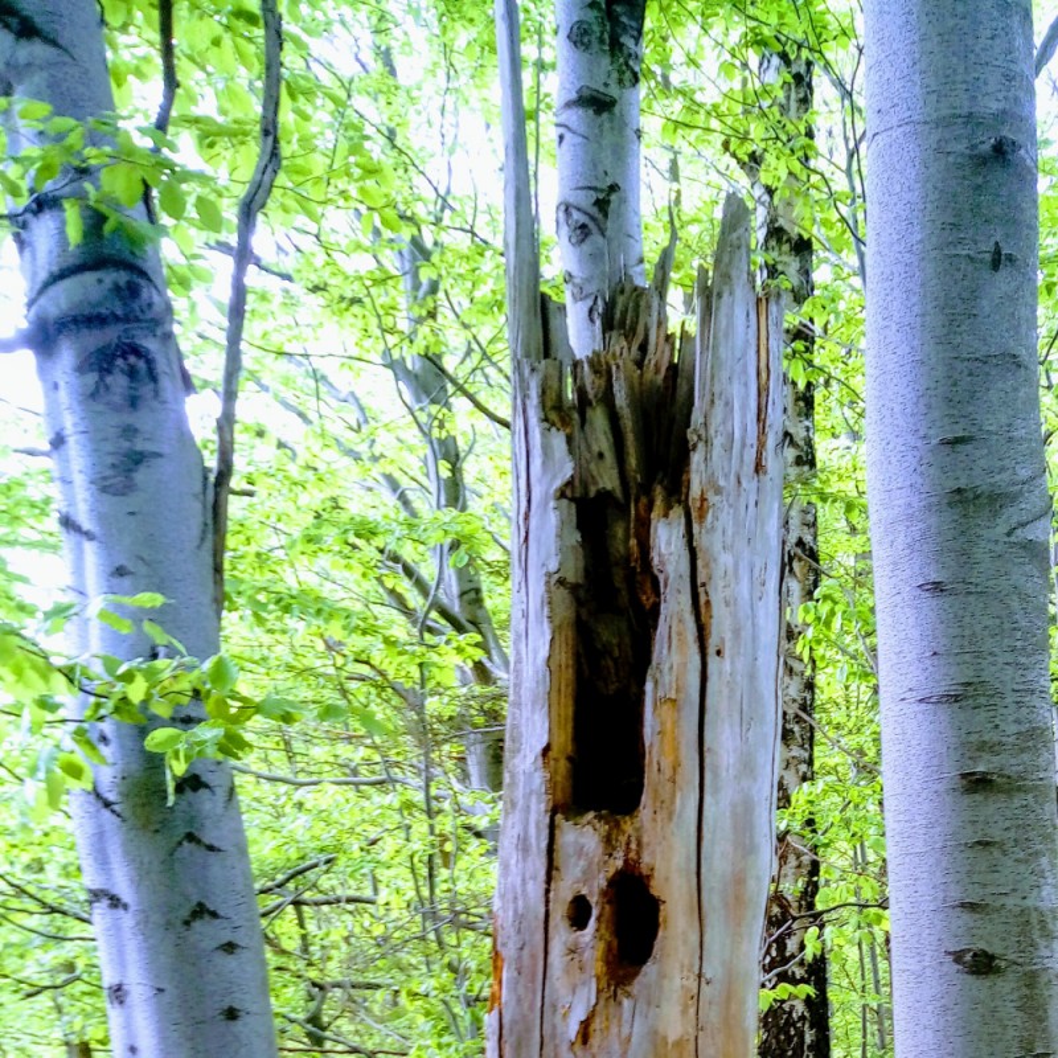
the broken tree trunk at column 642, row 681_width: 0.31 metres
the tree branch at column 298, row 873 or the slender tree trunk at column 452, row 497 farther away: the slender tree trunk
